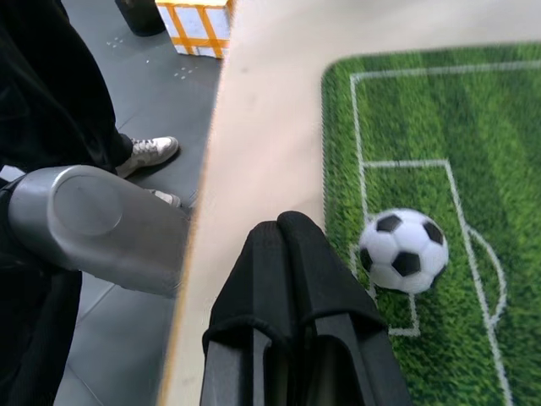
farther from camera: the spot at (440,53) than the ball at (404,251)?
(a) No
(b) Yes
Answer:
b
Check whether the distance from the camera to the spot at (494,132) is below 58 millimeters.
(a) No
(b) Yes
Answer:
a
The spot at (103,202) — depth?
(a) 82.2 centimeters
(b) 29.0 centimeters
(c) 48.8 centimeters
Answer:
b
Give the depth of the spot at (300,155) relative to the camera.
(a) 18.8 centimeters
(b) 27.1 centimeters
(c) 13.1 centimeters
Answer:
c
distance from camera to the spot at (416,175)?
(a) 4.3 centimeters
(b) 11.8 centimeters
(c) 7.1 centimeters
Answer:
b
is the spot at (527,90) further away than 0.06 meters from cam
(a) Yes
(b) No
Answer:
a
